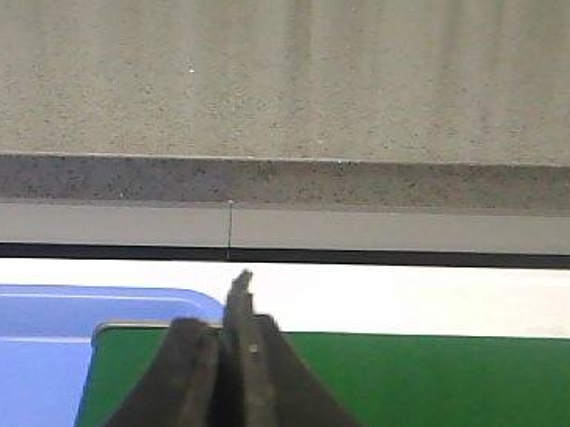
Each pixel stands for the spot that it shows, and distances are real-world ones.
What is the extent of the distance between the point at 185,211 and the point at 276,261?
3.44 inches

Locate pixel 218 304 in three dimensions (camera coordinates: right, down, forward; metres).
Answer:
(-0.045, 0.062, 0.520)

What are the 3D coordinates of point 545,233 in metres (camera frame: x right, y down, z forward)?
(0.203, 0.015, 0.626)

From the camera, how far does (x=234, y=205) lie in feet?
1.96

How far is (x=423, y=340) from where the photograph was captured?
44.3 cm

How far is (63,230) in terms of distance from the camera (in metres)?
0.60

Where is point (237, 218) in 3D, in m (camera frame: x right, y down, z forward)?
(-0.038, 0.004, 0.605)

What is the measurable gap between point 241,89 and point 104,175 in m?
0.18

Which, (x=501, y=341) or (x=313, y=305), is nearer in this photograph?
(x=501, y=341)

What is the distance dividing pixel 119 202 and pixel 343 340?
0.23 m

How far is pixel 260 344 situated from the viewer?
0.10 metres

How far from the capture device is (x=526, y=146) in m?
0.61

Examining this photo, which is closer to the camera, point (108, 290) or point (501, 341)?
point (501, 341)

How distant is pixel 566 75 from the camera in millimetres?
768

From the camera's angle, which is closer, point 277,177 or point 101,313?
point 101,313

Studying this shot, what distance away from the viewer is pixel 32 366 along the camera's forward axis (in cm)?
49.8

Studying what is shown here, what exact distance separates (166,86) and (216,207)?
0.16 metres

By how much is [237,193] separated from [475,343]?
223 mm

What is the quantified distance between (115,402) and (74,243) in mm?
251

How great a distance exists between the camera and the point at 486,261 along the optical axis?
639 mm

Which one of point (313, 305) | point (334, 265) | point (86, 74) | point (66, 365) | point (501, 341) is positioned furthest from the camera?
point (86, 74)

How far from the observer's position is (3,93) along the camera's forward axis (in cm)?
66.3

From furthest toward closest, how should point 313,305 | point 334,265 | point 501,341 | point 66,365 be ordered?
1. point 334,265
2. point 313,305
3. point 66,365
4. point 501,341
